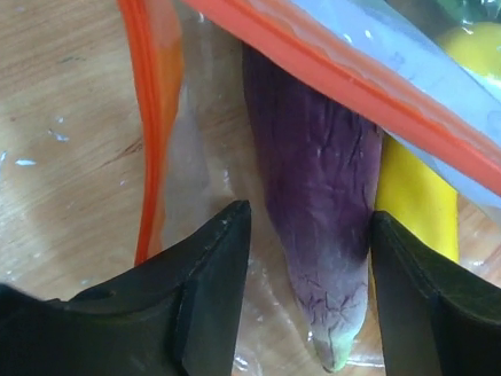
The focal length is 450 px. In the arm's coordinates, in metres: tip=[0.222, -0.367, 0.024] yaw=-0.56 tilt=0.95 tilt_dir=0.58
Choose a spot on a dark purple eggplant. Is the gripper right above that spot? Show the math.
Dark purple eggplant: at (304, 125)
Going straight down, the gripper lands at: (308, 218)
Offset right in the image ≈ -0.015 m
Offset up in the image ≈ 0.030 m
Image right, in the arm's axes = (cos(yaw), sin(yaw)) = (cos(-0.56), sin(-0.56)) = (0.847, -0.531)
Image up, in the arm's axes = (-sin(yaw), cos(yaw)) = (0.531, 0.847)
Move = offset right * image right + offset up * image up = -0.015 * (0.847, -0.531) + 0.030 * (0.531, 0.847) = (0.003, 0.033) m
Target = tip + move = (0.222, -0.367) + (0.003, 0.033) = (0.225, -0.334) m
Length of the move = sqrt(0.003^2 + 0.033^2) = 0.033 m
Lined up (within 0.02 m)? 0.033 >= 0.02, so no
